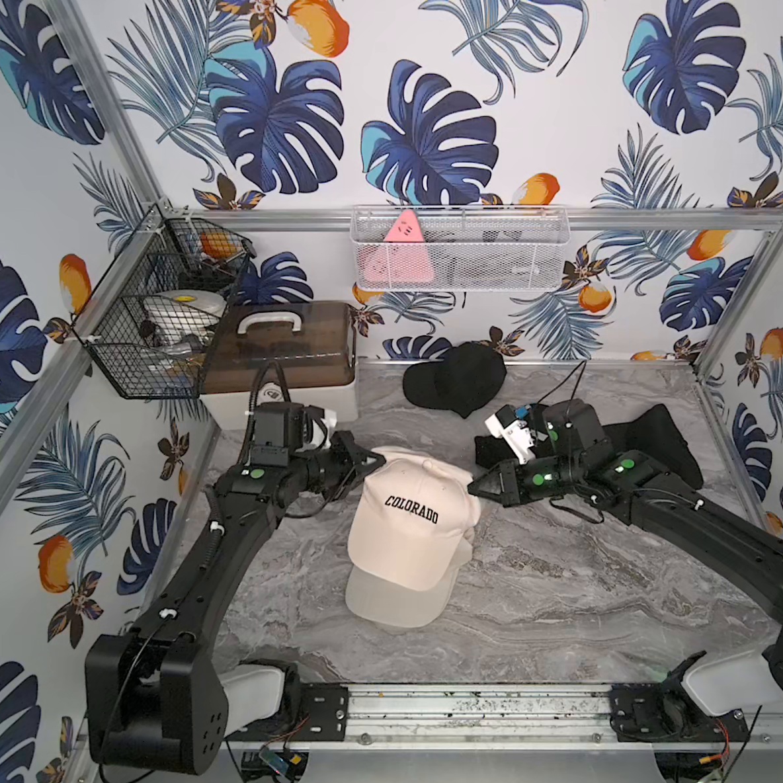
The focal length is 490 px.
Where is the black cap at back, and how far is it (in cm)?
(475, 370), 119.0 cm
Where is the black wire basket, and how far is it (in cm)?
(153, 332), 85.3 cm
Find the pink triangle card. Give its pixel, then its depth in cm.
(402, 258), 90.5 cm
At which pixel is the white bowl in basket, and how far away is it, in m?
(191, 318), 0.818 m
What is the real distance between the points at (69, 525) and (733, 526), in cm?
87.9
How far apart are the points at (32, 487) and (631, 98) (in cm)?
105.8
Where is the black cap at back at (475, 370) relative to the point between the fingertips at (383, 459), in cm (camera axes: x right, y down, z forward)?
17.6, -18.3, 38.3
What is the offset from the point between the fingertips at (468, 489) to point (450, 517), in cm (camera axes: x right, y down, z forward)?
-2.8, 4.0, -1.5
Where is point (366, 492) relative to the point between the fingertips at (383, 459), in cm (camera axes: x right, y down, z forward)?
-2.4, 5.0, -2.6
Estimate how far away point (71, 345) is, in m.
0.706
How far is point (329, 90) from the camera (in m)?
0.787
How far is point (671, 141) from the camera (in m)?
0.850
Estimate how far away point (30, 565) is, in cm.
66.9
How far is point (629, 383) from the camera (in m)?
1.208
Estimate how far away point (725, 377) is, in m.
1.196
